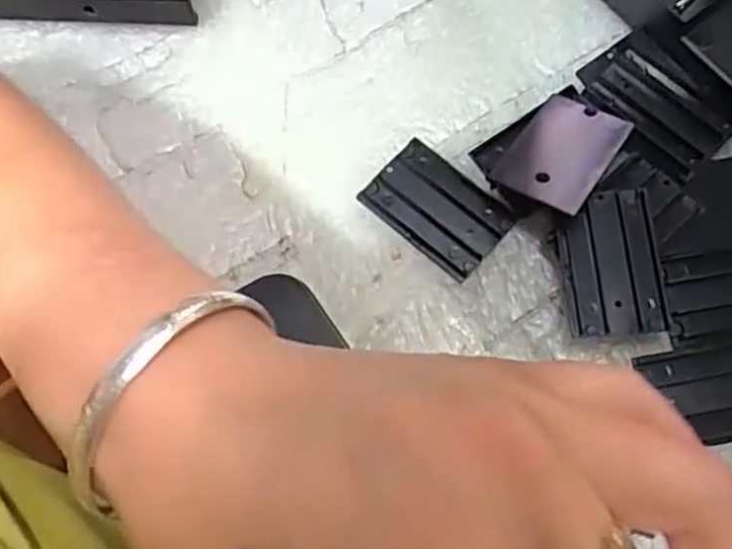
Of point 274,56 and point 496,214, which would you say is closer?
point 496,214

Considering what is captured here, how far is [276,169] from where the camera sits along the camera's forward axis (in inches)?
11.53

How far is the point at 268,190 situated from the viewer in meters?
0.292

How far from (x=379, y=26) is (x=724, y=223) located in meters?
0.166

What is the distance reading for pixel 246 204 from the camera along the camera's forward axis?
292 millimetres

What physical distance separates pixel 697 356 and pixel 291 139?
179 mm

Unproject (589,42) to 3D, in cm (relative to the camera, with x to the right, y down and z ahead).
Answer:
(9.6, -10.0, 30.1)

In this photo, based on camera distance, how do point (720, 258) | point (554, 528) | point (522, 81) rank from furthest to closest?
point (522, 81) → point (720, 258) → point (554, 528)

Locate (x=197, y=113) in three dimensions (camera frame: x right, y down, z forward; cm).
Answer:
(-7.1, -6.8, 30.8)

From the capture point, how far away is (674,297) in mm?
260

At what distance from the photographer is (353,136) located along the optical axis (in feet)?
0.972

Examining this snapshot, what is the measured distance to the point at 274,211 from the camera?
0.289 meters

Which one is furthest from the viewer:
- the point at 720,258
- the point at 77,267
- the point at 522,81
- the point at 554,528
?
the point at 522,81

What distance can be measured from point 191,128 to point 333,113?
0.060 metres

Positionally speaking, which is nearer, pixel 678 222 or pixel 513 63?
pixel 678 222

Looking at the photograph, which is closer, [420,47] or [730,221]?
[730,221]

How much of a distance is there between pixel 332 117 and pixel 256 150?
0.035 meters

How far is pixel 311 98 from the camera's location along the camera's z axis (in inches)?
12.04

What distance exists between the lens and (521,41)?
304mm

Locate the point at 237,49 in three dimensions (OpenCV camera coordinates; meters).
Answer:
(-0.056, -0.098, 0.315)

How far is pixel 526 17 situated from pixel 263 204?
140mm

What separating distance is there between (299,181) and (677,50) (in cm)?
16.2

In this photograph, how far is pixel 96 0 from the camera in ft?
1.021
